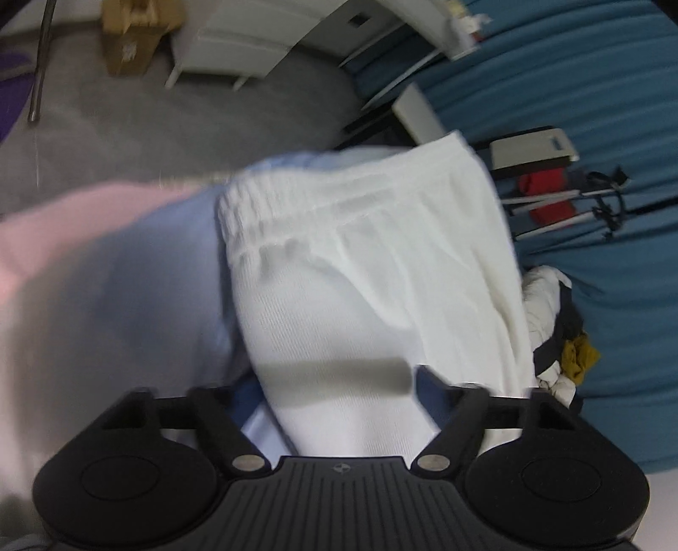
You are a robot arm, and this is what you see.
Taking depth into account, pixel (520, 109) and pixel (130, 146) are 1.64 m apart.
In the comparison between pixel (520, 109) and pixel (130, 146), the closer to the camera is pixel (130, 146).
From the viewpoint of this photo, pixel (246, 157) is 1.02 m away.
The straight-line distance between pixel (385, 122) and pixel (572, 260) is 1.13 m.
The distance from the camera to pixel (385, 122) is 1.06 m.
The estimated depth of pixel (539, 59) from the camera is 1.00 m.
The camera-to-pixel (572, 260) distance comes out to 1.30 m.
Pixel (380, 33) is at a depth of 1.28 m.
